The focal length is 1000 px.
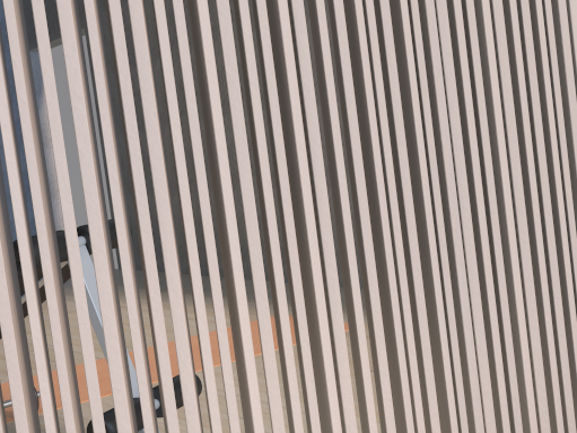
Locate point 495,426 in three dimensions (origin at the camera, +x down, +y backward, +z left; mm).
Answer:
(318, -1509, -313)

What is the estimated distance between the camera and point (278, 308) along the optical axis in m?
1.30

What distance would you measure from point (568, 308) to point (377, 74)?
1.73 ft

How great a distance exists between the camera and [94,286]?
8.79ft

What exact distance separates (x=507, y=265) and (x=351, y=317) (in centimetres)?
30

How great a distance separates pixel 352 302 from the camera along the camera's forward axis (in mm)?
1373

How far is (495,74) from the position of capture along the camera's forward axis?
152cm

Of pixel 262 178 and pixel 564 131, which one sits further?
pixel 564 131

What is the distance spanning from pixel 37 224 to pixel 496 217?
2.34ft

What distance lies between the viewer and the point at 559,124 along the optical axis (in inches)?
63.1

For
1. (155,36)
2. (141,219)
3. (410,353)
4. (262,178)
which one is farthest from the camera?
(155,36)

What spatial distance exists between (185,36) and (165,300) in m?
5.27

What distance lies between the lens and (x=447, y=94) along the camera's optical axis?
147 centimetres

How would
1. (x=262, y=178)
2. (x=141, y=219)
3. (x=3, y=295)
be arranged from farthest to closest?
(x=262, y=178) > (x=141, y=219) > (x=3, y=295)

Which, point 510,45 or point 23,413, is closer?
point 23,413

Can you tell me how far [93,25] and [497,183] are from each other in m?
0.69

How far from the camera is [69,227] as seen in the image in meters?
1.14

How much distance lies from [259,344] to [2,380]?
1.16m

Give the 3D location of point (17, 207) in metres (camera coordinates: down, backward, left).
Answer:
(-0.01, -1.11, 0.30)

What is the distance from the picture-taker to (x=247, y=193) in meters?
1.27

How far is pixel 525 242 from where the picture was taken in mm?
1554

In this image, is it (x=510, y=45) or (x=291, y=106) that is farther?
(x=510, y=45)

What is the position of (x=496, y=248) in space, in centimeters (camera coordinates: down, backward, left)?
(5, -152, -32)
